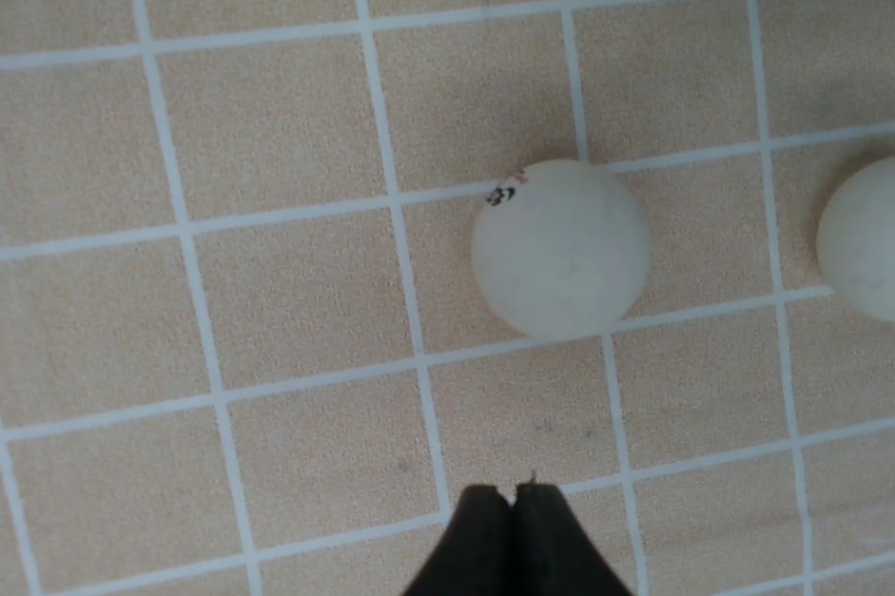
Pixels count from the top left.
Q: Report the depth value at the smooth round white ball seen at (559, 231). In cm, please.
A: 17.3 centimetres.
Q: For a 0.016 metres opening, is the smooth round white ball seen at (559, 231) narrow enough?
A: No.
